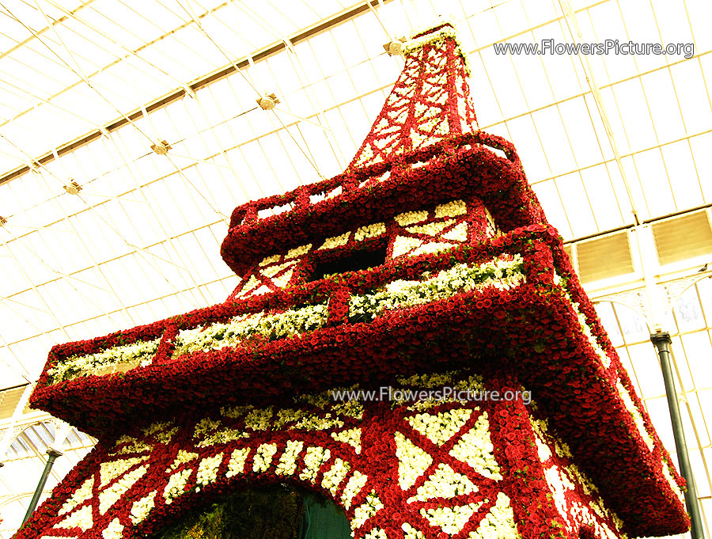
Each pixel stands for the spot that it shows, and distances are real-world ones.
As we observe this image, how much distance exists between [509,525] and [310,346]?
3.82 m

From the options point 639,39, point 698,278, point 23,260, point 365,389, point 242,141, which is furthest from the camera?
point 23,260

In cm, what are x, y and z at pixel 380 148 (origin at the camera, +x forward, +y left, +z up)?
(1747, -74, 360)

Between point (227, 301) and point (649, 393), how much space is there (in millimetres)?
24633

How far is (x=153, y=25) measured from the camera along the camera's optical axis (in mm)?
25281

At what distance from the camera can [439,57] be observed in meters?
20.7

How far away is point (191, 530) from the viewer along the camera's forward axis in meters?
10.2

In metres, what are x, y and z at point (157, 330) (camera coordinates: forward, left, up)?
(11.33, 3.82, -1.18)

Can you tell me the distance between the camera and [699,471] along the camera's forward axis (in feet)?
91.6

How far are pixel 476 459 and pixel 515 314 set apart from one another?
2.12 meters

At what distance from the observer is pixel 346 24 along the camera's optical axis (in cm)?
2695

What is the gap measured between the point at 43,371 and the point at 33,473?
38182 millimetres

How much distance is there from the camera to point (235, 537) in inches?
393

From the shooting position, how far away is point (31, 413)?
1298 inches

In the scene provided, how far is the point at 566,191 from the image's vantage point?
95.6 feet

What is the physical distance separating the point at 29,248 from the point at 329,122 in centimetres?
1970

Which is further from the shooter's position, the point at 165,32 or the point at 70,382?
the point at 165,32

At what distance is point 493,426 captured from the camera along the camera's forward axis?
8.60 m

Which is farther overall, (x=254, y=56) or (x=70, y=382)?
(x=254, y=56)

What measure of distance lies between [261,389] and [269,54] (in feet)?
69.6

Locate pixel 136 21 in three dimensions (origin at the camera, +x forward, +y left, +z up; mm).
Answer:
(25156, 9409, 10613)

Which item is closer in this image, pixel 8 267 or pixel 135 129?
pixel 135 129

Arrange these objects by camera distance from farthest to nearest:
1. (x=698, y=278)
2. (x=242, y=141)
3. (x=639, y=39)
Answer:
(x=242, y=141) > (x=639, y=39) > (x=698, y=278)
